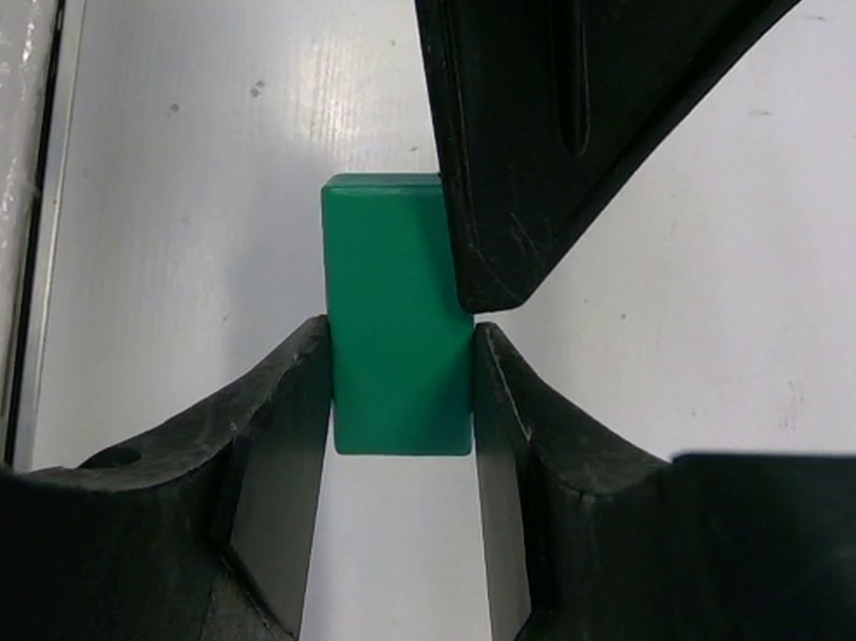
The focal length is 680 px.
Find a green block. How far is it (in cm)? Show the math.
Position in the image: (400, 323)
Edges: (392, 176), (408, 455)
Size in the image = √((408 - 392)² + (455 - 176)²) = 279 px
Real size ≈ 6.0 cm
Distance = focal length × real size / size in the image = 680 × 6.0 / 279 = 14.6 cm
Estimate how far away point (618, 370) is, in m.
0.355
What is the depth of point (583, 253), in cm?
36.2
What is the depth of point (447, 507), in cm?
32.1
